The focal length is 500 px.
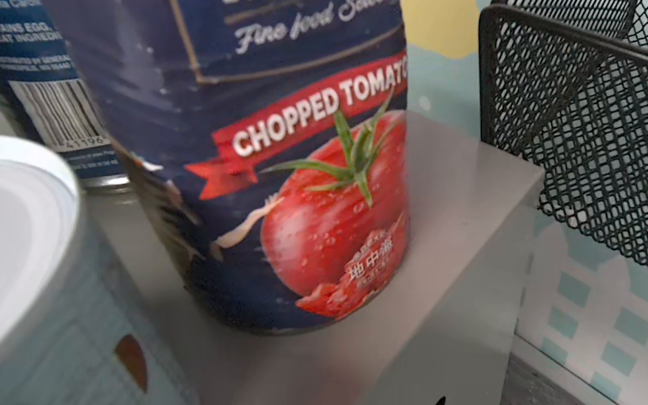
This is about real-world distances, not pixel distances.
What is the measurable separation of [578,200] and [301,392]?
12.0cm

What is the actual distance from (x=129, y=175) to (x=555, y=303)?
450 mm

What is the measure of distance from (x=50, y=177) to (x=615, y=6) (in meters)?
0.25

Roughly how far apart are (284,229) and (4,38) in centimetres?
10.3

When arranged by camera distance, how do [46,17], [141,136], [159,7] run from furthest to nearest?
[46,17]
[141,136]
[159,7]

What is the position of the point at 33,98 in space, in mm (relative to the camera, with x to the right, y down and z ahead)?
(-85, -30, 176)

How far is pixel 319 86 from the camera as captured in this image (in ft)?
0.34

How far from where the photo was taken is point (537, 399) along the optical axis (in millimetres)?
460

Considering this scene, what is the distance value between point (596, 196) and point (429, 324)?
8.1 cm

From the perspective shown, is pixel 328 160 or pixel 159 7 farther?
pixel 328 160

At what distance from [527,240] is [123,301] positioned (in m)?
0.15

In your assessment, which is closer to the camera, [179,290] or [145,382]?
[145,382]

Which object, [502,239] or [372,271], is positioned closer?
[372,271]

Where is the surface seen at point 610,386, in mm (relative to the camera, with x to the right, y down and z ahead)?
(291, 176, 457)

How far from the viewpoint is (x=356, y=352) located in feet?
0.45

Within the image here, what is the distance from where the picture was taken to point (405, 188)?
0.14 metres

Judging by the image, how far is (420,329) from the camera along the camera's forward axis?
0.461 feet

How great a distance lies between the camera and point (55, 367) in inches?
3.53

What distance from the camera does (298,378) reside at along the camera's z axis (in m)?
0.14

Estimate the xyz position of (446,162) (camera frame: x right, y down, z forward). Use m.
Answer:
(0.048, -0.014, 0.187)

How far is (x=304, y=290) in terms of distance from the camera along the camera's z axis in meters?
0.13

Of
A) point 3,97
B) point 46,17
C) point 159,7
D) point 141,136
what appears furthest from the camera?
point 3,97

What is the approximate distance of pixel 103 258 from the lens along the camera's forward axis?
10.2cm
